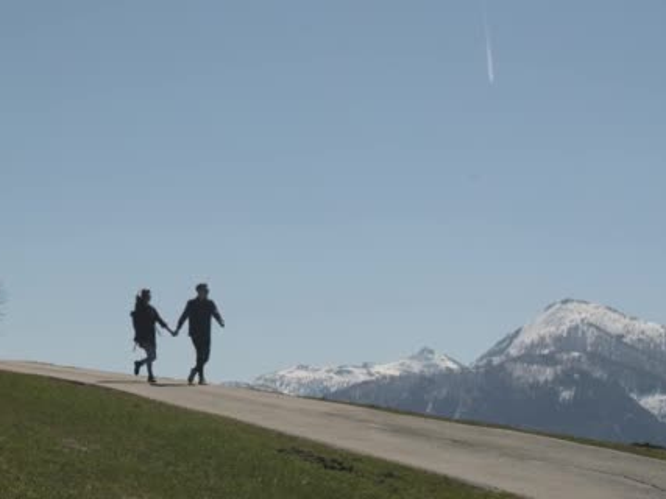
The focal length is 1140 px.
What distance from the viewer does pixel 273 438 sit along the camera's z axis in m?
24.9

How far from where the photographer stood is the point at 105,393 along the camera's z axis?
93.2ft

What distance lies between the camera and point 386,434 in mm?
28499

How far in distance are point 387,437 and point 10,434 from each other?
34.6 feet

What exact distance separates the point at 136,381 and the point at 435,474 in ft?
49.2

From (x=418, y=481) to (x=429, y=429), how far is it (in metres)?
8.75

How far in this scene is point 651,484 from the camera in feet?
77.9

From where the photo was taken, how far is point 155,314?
118 feet

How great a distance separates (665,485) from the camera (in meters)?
23.6

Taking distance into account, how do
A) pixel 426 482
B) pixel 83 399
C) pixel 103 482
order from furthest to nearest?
pixel 83 399
pixel 426 482
pixel 103 482

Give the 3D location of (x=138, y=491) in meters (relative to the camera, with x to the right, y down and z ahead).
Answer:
(-3.01, 3.75, 17.64)

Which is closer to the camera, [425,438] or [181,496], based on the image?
[181,496]

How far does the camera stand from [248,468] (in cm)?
2121

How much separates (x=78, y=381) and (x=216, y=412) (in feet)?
15.5

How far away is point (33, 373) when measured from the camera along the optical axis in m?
32.5

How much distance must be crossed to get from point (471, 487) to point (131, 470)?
6.50m

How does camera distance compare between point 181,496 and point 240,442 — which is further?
point 240,442

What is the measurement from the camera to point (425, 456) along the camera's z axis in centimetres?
2536

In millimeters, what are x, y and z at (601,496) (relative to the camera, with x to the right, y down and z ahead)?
(5135, 4732, 21725)

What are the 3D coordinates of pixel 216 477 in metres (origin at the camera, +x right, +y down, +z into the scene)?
(-2.04, 3.99, 19.94)

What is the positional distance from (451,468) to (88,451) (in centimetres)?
779

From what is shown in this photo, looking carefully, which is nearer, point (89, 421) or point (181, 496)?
point (181, 496)

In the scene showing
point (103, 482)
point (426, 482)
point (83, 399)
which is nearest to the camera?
point (103, 482)
